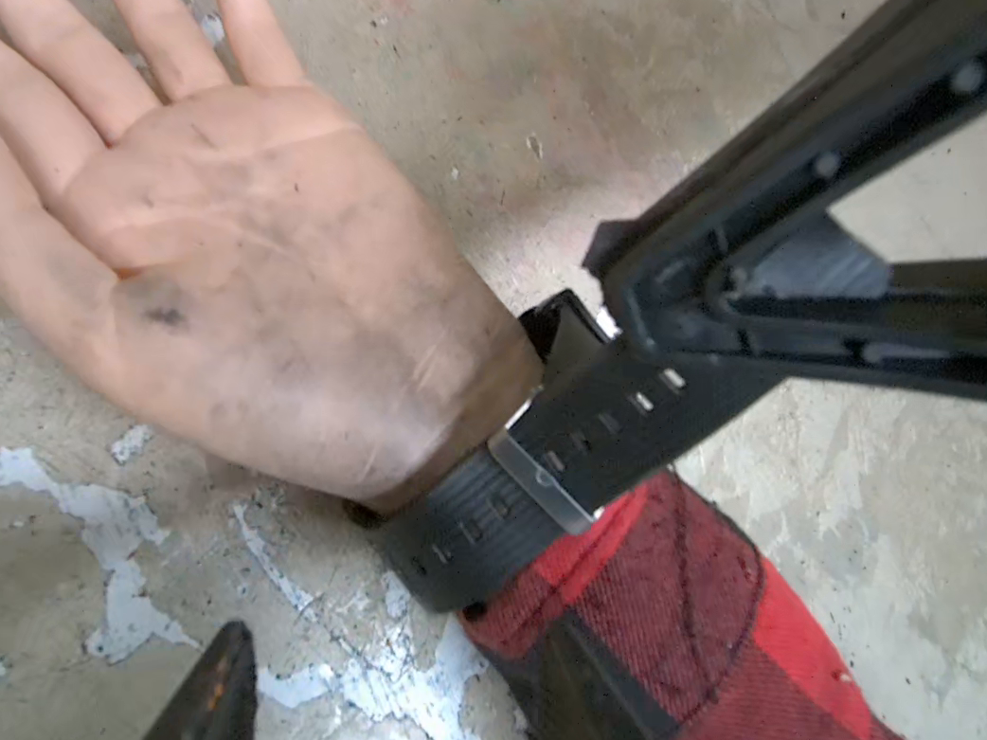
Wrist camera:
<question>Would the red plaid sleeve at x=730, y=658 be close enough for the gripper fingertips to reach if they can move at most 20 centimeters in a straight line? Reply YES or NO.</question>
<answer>YES.</answer>
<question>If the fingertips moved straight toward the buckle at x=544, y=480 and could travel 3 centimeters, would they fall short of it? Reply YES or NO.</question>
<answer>YES.</answer>
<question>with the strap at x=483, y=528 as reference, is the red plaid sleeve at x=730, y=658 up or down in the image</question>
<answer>down</answer>
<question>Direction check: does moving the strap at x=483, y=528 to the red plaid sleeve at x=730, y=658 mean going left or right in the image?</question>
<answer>right</answer>
